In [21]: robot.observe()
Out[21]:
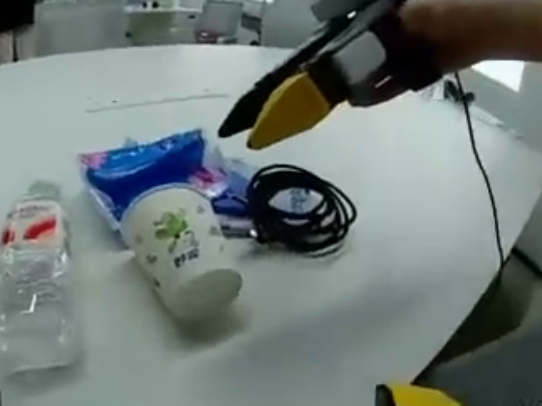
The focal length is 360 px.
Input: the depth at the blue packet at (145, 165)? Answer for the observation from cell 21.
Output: 307 millimetres.
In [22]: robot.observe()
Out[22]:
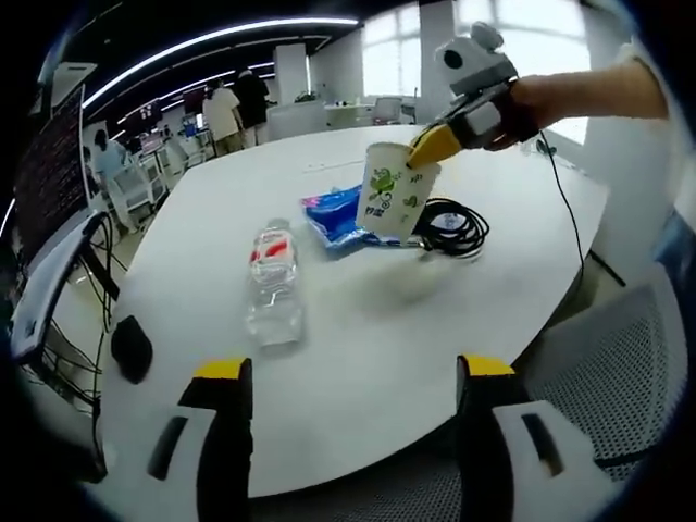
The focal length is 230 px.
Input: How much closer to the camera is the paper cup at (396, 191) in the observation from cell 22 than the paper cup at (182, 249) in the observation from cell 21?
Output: 29 millimetres.
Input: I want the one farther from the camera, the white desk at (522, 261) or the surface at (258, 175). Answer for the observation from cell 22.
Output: The surface at (258, 175).
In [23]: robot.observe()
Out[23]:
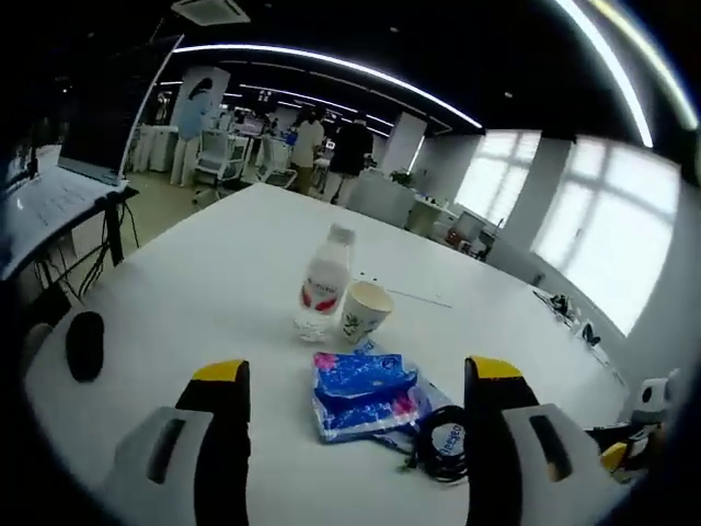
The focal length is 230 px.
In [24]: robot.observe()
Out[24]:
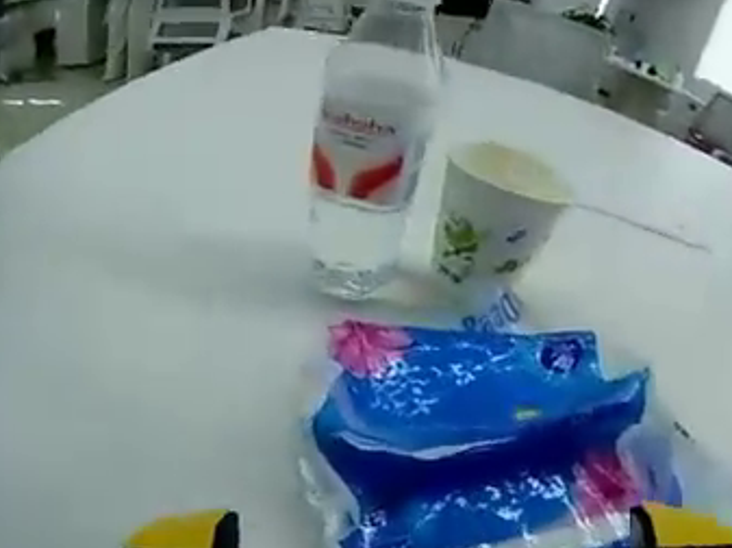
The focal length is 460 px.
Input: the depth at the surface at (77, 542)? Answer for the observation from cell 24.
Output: 127 millimetres.
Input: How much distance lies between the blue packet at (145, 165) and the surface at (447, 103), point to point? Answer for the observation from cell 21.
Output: 1421 millimetres.
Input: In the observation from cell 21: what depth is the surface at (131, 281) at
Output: 251 millimetres.
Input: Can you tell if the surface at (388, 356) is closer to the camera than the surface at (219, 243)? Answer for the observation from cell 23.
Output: Yes.
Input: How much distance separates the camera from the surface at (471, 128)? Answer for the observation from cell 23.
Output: 3986 millimetres.
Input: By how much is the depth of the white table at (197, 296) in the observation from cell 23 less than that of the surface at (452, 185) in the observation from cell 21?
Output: 268 millimetres.
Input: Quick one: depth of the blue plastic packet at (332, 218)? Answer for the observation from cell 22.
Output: 302 millimetres.
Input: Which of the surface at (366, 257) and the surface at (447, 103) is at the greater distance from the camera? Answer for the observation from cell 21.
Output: The surface at (447, 103).
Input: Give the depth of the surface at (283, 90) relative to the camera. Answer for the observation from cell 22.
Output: 4350 millimetres.
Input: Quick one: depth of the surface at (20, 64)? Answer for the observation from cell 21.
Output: 796 millimetres.
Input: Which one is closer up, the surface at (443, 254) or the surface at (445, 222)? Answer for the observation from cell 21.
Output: The surface at (443, 254).
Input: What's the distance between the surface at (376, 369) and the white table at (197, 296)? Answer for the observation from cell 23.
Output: 285 millimetres.
